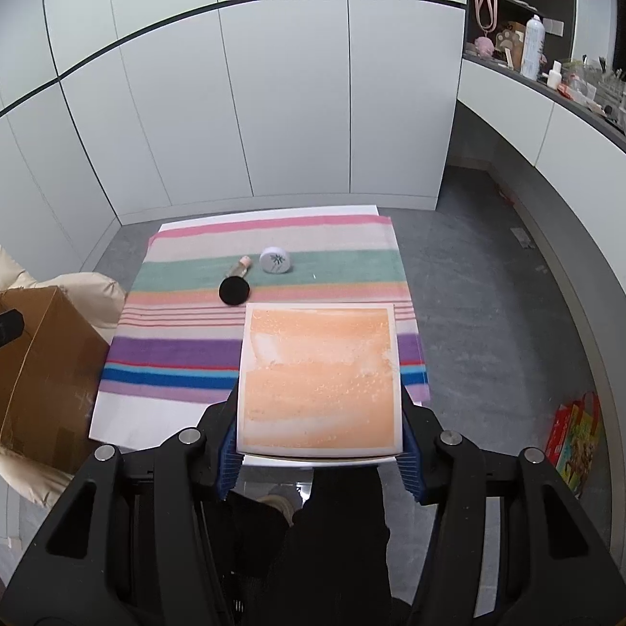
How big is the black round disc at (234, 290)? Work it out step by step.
Actual size ≈ 5.2 cm
Edge pixels: (234, 276), (234, 305)
Apparent size = 305 - 276 = 29 px
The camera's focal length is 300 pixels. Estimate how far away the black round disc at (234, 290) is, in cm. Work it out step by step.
Depth = focal length · actual size / apparent size = 300 · 5.2 / 29 = 53.8 cm
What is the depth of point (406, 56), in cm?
78.0
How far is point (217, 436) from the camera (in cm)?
7.6
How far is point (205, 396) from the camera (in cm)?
41.3
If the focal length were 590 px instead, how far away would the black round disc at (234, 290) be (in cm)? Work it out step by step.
Depth = focal length · actual size / apparent size = 590 · 5.2 / 29 = 105.8 cm
